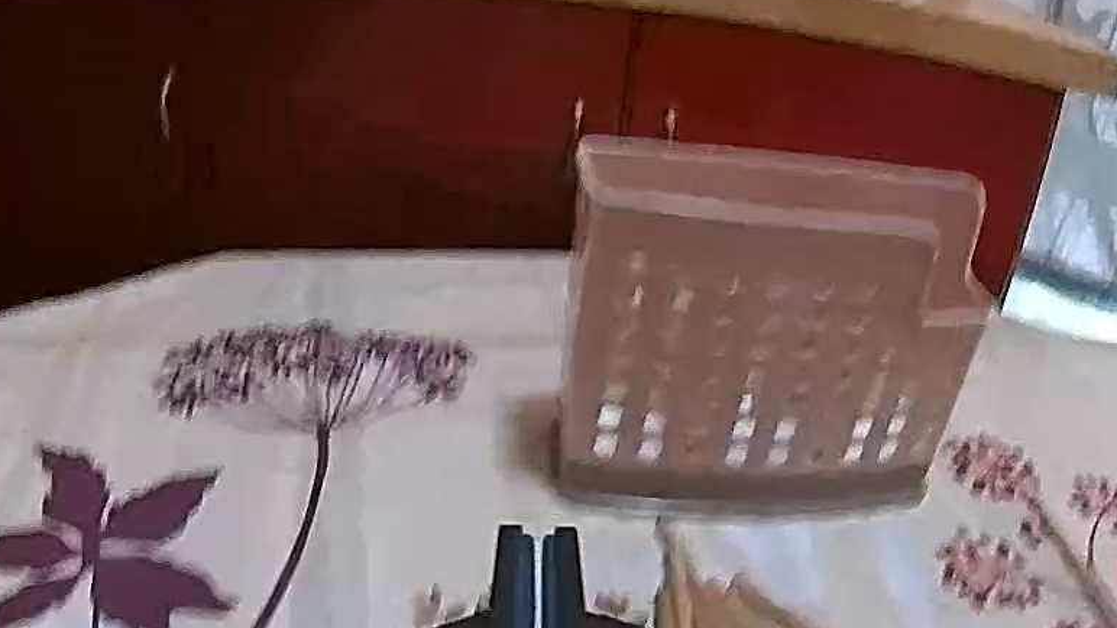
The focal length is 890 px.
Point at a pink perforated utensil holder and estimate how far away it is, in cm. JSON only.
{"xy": [766, 352], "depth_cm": 34.2}
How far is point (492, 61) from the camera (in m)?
0.679
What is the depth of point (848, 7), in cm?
60.8
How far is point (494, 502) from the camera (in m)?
0.382
